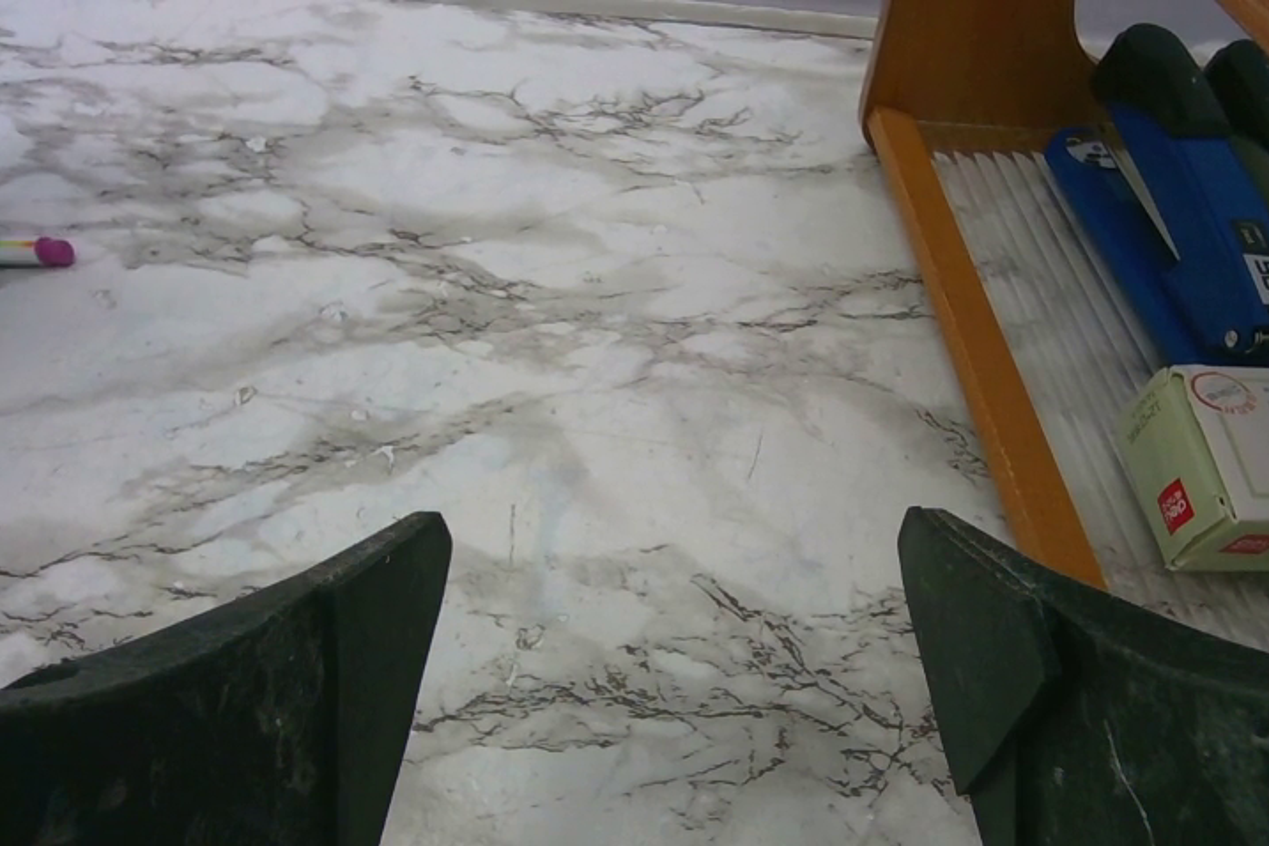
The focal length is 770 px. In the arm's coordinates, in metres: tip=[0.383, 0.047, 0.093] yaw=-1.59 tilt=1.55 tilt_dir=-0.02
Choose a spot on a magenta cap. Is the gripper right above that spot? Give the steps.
Magenta cap: at (55, 252)
Where the gripper would land: (668, 680)
Offset right in the image ≈ -0.241 m
Offset up in the image ≈ 0.159 m
Image right, in the arm's axes = (cos(yaw), sin(yaw)) = (cos(-1.59), sin(-1.59)) = (-0.019, -1.000)
Image up, in the arm's axes = (-sin(yaw), cos(yaw)) = (1.000, -0.019)
Move = offset right × image right + offset up × image up = -0.241 × (-0.019, -1.000) + 0.159 × (1.000, -0.019) = (0.164, 0.238) m
Goal = tip + move = (0.383, 0.047) + (0.164, 0.238) = (0.547, 0.285) m
Length of the move = √(0.164² + 0.238²) = 0.289 m
Lined up (within 0.02 m)? 0.289 ≥ 0.02, so no
